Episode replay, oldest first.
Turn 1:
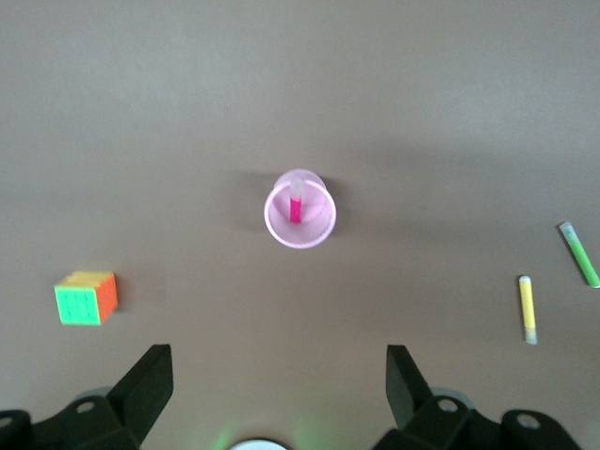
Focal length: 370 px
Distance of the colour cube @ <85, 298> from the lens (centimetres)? 53.7 centimeters
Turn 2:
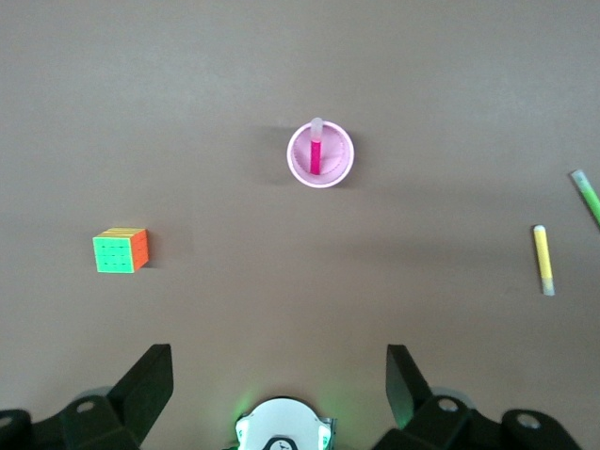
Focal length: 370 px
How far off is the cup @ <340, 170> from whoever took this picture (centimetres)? 52.9 centimeters
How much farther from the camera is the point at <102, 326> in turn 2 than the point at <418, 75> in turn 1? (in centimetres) 17.8 centimeters
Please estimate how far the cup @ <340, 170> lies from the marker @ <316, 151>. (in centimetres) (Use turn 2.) 4.5 centimeters
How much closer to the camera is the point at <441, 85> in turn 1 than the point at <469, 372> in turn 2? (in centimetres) 18.2 centimeters
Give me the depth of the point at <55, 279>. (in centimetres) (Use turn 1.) 59.1 centimeters
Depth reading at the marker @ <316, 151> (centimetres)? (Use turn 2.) 52.7 centimeters
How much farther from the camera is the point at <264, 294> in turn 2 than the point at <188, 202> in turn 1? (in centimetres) 10.1 centimeters
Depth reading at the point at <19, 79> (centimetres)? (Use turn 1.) 50.2 centimeters
